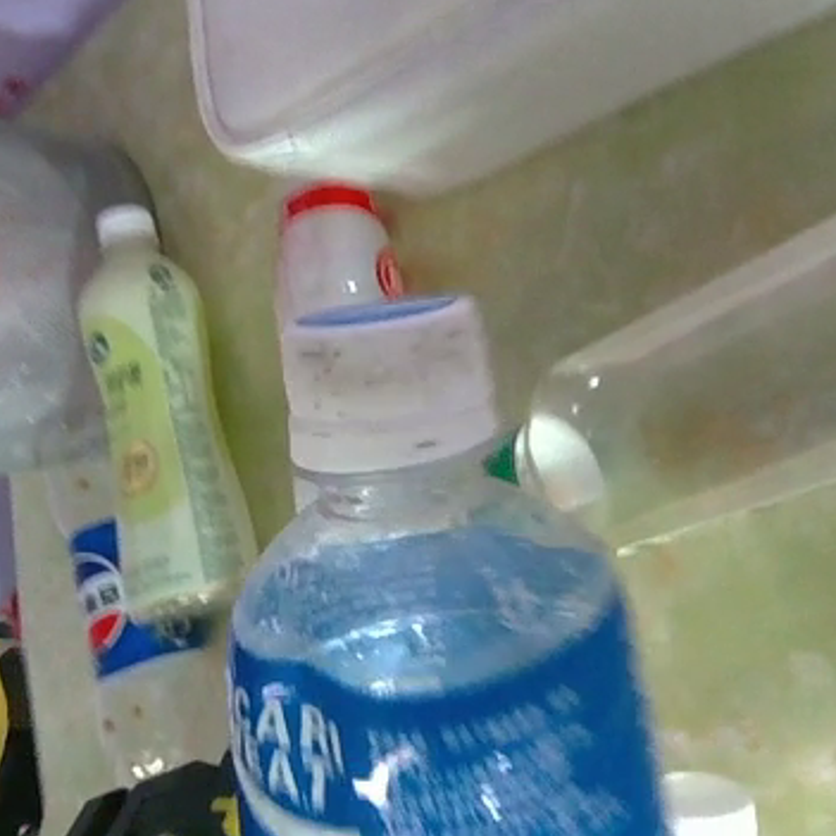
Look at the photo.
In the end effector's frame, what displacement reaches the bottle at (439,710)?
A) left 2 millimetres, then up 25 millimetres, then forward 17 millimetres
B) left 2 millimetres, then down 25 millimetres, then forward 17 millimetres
B
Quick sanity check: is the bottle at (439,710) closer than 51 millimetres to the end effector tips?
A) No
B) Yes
B
